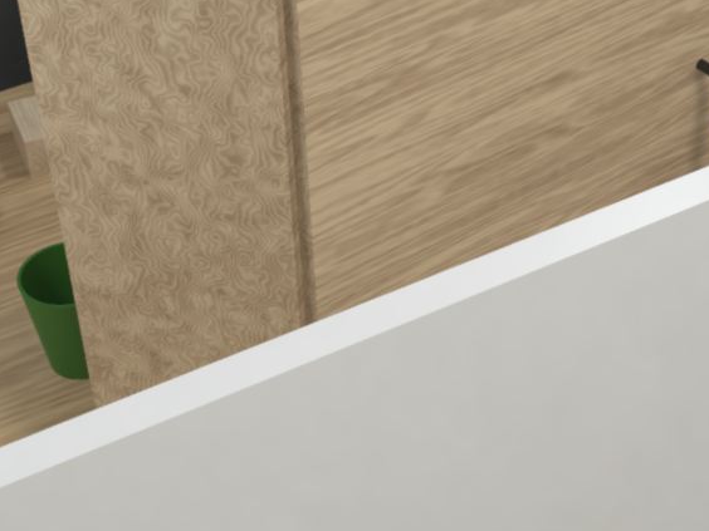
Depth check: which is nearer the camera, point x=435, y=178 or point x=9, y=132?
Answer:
point x=435, y=178
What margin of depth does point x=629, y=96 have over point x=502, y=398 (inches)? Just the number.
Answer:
13.2
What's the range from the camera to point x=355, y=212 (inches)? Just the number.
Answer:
38.8
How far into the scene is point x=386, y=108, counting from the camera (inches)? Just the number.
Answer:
37.6
